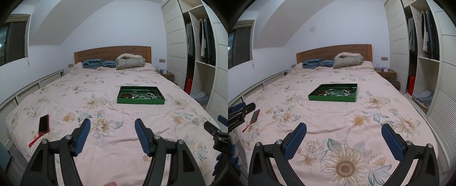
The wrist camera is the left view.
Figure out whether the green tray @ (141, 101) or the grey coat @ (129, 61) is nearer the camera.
The green tray.
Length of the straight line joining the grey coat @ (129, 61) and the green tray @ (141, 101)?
1.15 m.
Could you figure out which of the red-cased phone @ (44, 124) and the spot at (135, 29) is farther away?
The spot at (135, 29).
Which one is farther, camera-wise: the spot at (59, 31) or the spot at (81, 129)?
The spot at (59, 31).
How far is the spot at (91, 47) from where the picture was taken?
1.85 m.
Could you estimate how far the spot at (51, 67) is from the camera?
1.66 m.
